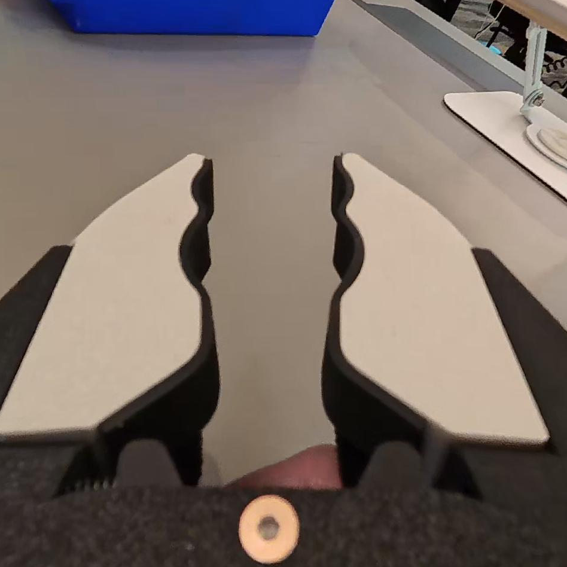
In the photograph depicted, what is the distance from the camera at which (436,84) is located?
50.7 centimetres

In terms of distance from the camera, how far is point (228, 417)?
0.638 ft

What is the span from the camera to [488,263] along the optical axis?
0.091 meters

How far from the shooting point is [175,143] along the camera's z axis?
0.957 feet

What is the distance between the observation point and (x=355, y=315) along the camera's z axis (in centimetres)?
8.1

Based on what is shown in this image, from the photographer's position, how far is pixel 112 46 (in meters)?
0.343

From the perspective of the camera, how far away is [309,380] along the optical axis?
0.216 m

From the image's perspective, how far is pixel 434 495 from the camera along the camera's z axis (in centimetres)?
5.8

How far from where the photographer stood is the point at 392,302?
0.083 m
